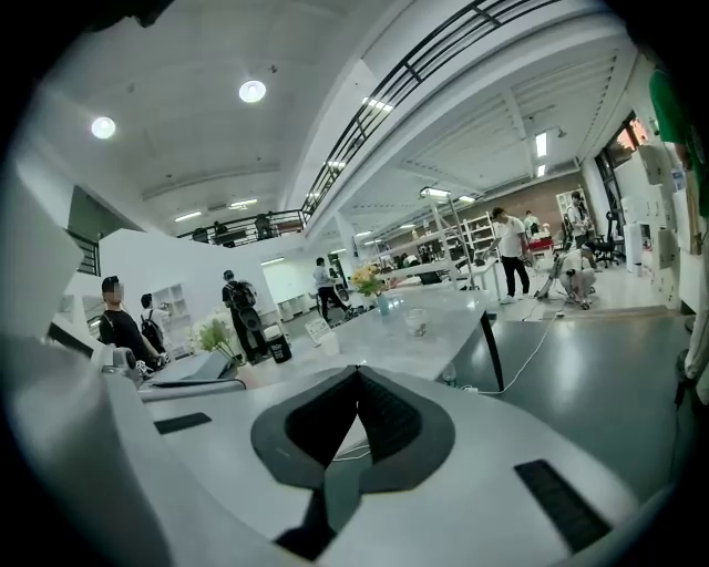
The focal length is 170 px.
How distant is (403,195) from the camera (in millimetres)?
3918

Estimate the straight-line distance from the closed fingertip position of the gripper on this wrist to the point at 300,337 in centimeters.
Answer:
371.1

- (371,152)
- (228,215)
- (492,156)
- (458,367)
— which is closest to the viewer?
(458,367)

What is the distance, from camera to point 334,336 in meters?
0.61

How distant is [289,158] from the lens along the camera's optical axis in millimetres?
4260

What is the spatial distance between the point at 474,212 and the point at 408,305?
5.65 metres

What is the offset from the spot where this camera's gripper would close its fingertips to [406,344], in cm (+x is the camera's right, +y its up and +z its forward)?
(16.0, -13.8, 41.8)

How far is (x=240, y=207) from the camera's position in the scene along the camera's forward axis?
181.50 inches

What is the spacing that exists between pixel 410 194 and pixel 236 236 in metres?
5.11

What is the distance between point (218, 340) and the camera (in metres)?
0.37

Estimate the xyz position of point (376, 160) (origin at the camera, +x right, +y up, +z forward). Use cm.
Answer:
(24.6, 189.7, 213.7)

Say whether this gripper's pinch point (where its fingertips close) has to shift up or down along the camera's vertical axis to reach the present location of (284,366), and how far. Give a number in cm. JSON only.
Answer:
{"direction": "down", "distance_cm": 27.4}

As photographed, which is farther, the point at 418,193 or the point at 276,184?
the point at 276,184

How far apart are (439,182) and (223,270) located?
16.812 feet

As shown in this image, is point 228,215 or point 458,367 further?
point 228,215

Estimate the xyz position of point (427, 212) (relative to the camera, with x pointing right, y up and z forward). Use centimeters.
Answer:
(107.4, 119.7, 243.0)

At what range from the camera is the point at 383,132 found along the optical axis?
1.74m

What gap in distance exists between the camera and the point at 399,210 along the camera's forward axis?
4.60 m

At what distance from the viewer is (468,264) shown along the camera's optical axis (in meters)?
2.17

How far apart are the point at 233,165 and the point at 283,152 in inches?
63.53

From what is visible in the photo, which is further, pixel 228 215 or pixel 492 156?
pixel 228 215

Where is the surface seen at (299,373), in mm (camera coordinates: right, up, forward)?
(-211, -306, 533)

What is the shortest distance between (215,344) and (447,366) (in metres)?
0.61

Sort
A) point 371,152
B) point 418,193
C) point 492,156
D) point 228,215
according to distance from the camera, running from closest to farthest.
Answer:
point 371,152
point 492,156
point 418,193
point 228,215

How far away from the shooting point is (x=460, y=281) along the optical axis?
7.631 feet

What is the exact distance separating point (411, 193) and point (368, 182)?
186.0 cm

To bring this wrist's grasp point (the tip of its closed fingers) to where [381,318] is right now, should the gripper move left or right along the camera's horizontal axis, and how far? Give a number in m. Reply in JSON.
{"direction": "right", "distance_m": 0.123}
